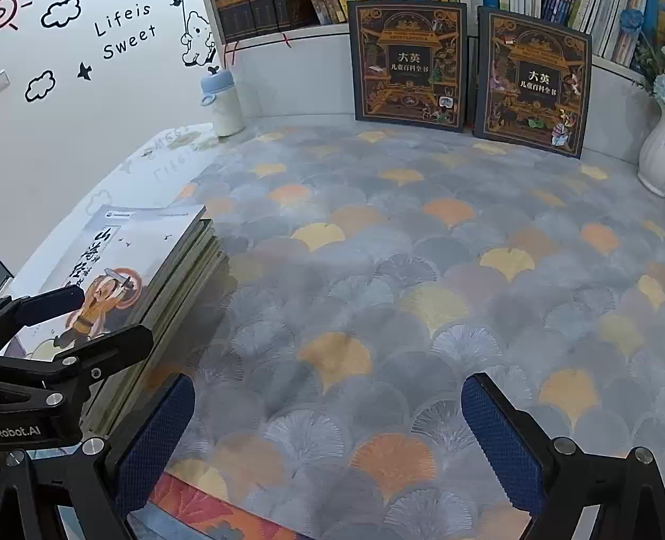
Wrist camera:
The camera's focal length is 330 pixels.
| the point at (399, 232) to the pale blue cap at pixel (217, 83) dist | 0.476 meters |
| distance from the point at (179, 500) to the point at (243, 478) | 0.053 meters |
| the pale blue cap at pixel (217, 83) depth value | 0.523 meters |
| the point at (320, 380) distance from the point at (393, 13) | 0.533 meters |
